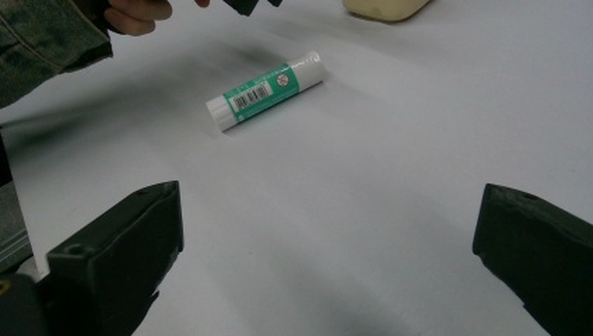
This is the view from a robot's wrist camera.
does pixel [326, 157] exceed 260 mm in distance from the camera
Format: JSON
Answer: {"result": false}
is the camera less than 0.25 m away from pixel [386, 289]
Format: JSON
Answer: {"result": true}
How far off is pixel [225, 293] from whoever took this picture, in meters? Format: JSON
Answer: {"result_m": 0.158}
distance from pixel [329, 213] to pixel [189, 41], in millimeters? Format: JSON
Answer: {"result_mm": 299}
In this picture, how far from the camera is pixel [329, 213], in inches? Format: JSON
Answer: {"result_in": 6.9}
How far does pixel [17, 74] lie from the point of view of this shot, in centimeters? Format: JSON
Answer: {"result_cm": 25.6}
